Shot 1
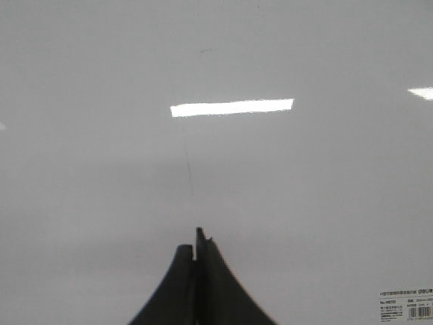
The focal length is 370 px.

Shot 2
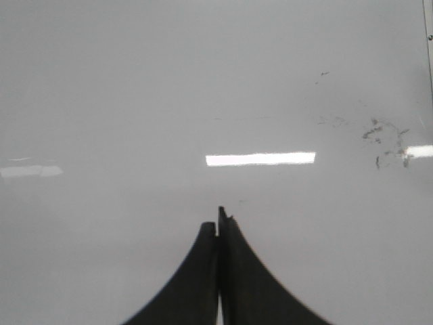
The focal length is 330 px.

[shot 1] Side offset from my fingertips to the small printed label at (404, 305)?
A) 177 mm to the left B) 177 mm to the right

B) 177 mm to the right

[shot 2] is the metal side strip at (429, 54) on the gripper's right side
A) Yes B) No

A) Yes

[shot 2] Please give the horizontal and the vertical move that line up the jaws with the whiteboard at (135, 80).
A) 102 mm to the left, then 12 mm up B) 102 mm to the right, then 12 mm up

A) 102 mm to the left, then 12 mm up

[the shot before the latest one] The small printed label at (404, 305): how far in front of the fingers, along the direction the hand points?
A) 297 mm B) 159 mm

B) 159 mm

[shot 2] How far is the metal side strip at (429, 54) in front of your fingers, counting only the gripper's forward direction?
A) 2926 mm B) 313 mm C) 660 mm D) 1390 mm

B) 313 mm

